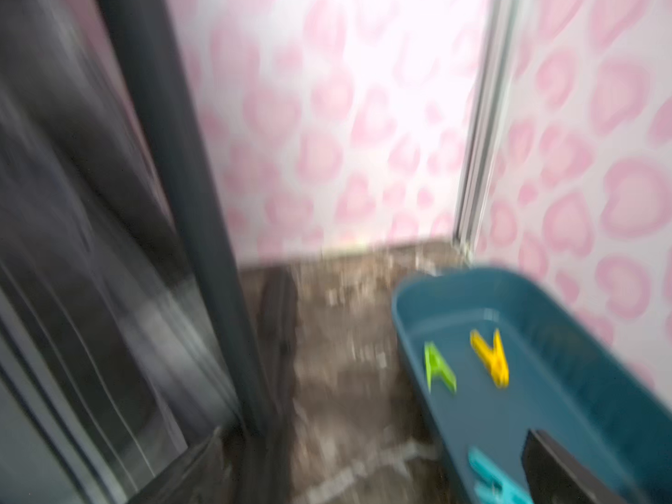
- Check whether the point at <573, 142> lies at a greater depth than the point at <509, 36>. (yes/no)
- No
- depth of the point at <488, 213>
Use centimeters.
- About 48 centimetres
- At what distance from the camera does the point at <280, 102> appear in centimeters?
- About 41 centimetres
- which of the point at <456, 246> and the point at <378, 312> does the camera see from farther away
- The point at <456, 246>
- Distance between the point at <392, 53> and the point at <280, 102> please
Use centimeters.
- About 16 centimetres
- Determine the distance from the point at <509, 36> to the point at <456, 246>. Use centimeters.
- About 29 centimetres
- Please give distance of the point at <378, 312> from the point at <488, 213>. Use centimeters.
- About 25 centimetres
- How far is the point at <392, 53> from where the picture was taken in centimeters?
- About 40 centimetres
